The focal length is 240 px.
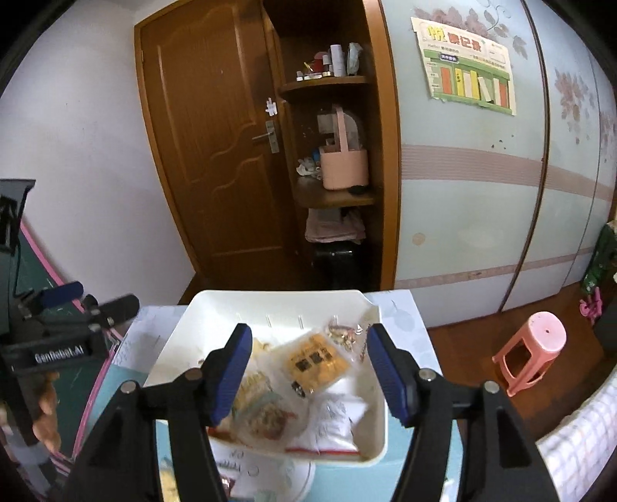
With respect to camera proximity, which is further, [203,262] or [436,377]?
[203,262]

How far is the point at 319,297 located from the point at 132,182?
1323 millimetres

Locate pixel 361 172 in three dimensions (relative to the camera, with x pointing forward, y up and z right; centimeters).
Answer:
(81.6, 34.6, 19.7)

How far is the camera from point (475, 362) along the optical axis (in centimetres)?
88.3

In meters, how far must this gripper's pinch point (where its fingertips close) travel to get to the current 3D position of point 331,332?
0.22

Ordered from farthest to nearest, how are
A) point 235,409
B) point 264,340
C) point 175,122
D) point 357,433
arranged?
point 175,122 > point 264,340 > point 235,409 > point 357,433

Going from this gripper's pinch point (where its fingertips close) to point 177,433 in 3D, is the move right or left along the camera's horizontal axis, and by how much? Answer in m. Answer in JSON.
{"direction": "left", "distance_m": 0.039}

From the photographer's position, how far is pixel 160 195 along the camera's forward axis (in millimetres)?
1286

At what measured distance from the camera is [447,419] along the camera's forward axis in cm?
5.1

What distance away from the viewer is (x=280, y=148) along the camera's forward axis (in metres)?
1.20

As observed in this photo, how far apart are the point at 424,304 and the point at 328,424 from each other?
93.8cm

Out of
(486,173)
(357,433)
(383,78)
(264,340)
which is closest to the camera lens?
(357,433)

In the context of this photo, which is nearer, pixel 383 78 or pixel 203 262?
pixel 383 78

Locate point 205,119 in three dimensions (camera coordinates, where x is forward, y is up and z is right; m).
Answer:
(1.082, 0.847, -0.602)

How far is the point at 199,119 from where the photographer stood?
1.08 meters

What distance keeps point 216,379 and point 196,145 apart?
1485 millimetres

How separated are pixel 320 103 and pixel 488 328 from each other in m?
1.52

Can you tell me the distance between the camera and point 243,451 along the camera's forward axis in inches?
9.43

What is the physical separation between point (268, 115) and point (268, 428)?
1.34m

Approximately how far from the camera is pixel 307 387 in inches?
10.41

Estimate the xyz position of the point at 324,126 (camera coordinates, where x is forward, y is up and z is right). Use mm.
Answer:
(736, 495, 55)

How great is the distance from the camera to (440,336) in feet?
3.47

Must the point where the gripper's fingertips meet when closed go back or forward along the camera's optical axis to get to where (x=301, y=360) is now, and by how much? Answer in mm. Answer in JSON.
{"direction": "forward", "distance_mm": 163}

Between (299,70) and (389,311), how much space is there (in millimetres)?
1217

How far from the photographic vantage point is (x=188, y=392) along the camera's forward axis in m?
0.07

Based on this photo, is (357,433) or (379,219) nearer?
(357,433)

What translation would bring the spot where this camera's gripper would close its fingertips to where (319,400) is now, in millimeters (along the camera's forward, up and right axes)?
(121, -124, 11)
